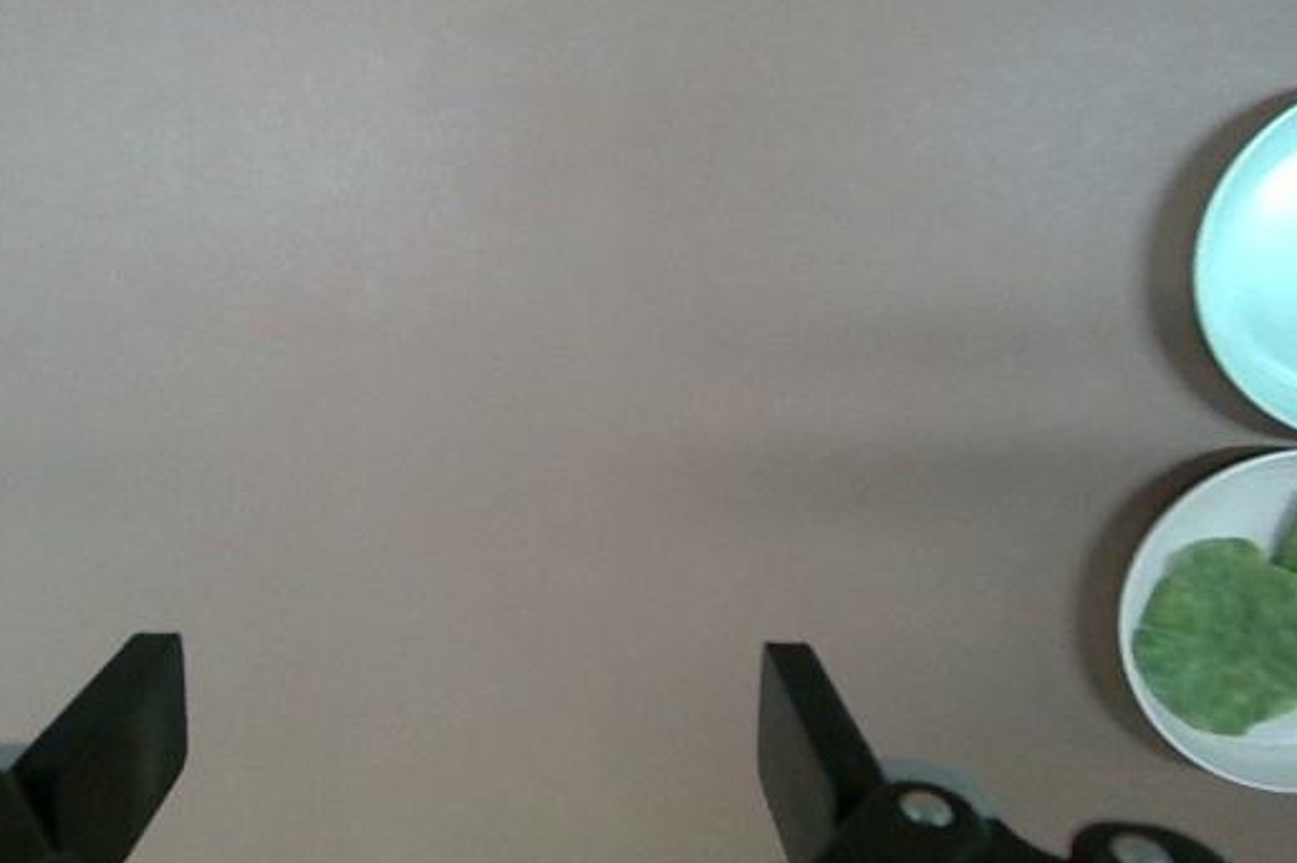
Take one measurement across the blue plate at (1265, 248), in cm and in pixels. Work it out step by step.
Physical span ≈ 15.0 cm
Edge pixels: (1264, 129), (1264, 410)
Span in the image = 410 − 129 = 281 px
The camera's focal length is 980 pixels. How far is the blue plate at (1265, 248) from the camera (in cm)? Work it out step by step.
Distance from the camera = focal length × physical span ÷ span in the image = 980 × 15.0 ÷ 281 = 52.3 cm
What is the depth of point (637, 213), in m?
0.555
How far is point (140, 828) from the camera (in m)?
0.136
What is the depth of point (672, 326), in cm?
56.1
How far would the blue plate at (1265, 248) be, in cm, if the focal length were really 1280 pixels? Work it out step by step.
Distance from the camera = focal length × physical span ÷ span in the image = 1280 × 15.0 ÷ 281 = 68.3 cm
